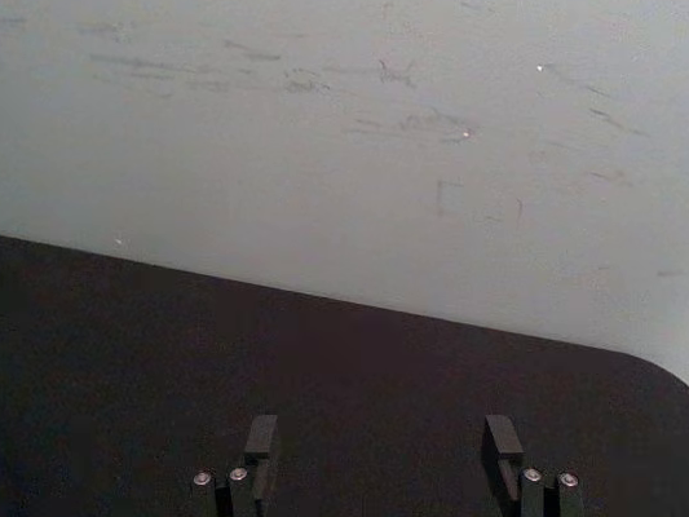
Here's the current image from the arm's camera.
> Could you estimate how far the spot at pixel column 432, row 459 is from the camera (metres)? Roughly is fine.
0.30 meters
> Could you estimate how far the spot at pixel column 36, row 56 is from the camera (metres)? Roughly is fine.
0.37 meters
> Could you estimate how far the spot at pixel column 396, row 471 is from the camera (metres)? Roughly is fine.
0.29 meters
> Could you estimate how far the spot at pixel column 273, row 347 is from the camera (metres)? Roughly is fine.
0.36 meters
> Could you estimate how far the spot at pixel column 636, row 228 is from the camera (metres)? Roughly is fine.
0.38 meters
